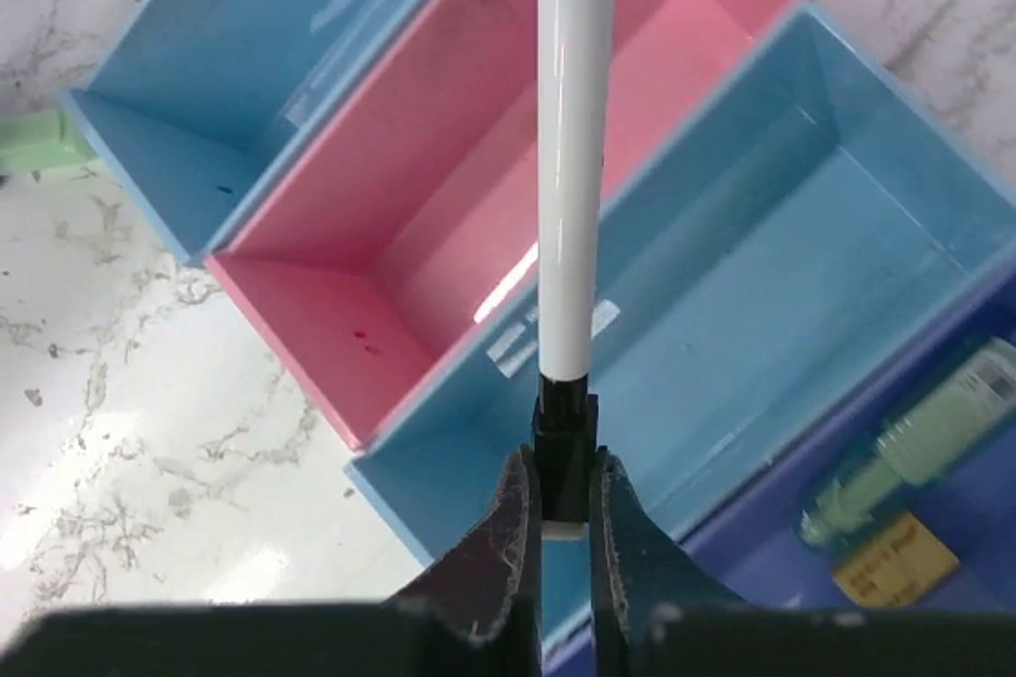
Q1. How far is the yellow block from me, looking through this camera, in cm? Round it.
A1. 22

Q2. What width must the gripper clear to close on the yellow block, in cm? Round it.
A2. 2

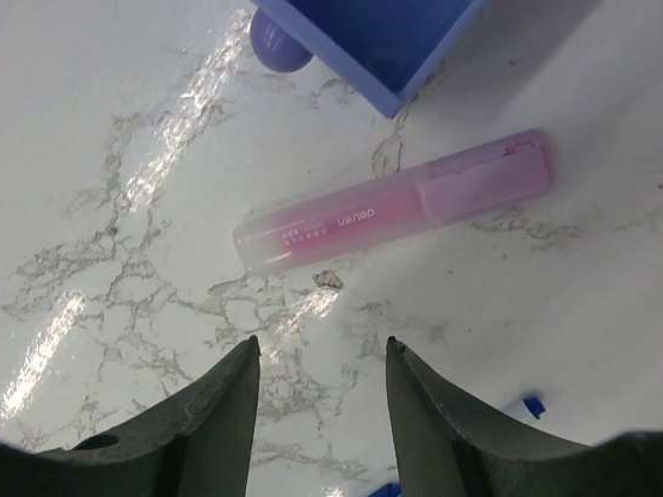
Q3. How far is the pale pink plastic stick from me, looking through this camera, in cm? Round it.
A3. 15

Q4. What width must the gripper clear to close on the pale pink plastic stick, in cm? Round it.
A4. 2

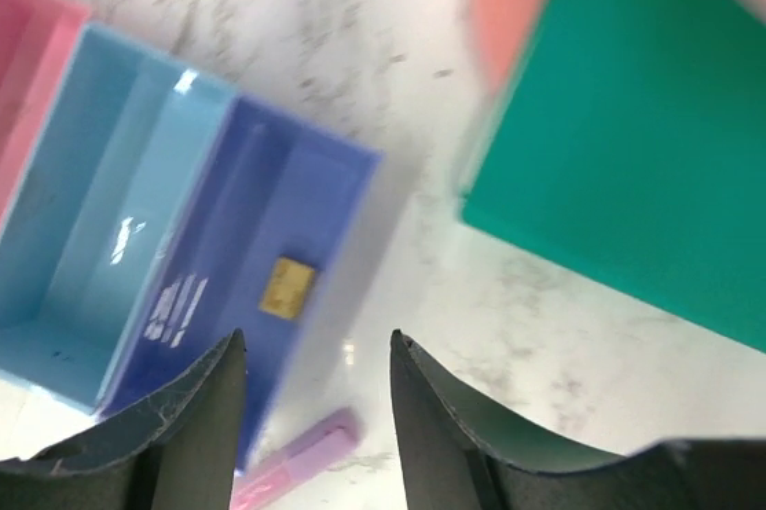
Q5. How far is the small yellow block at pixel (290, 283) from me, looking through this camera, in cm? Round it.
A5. 31

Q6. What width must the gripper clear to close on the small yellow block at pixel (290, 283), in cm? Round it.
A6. 2

